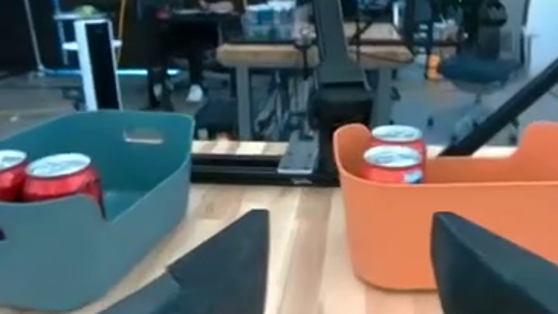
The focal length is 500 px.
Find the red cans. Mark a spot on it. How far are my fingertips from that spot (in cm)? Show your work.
Where the fingertips would meet: at (353, 235), depth ≈ 11.0 cm
Red cans: at (34, 176), depth ≈ 45.7 cm
Forward = object depth - fingertip depth = 45.7 - 11.0 = 34.7 cm
Right of the fingertips ≈ -26.3 cm
Down from the fingertips ≈ 0.7 cm
Straight-line distance = sqrt(forward^2 + right^2 + down^2) = sqrt(34.7^2 + (-26.3)^2 + 0.7^2) = 43.5 cm
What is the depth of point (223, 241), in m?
0.09
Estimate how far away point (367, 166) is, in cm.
48.0
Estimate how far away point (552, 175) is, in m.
0.57
